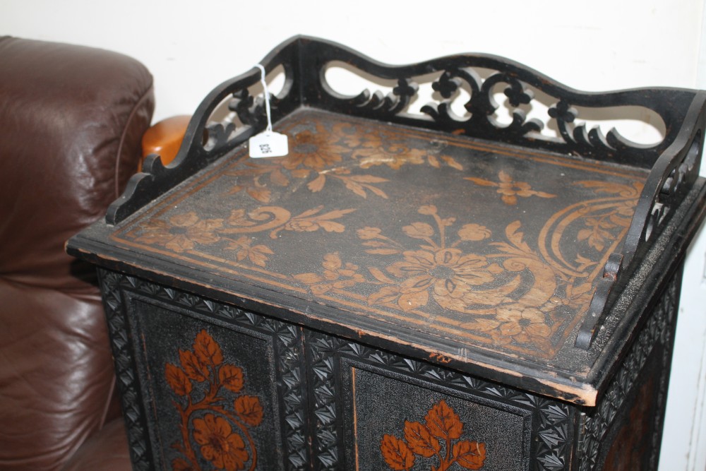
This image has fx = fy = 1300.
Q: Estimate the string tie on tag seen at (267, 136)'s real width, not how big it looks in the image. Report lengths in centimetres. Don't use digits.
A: Three centimetres.
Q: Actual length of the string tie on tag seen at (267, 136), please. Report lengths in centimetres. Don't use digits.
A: Nine centimetres.
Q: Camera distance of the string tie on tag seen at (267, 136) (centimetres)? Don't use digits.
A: One hundred twenty-seven centimetres.
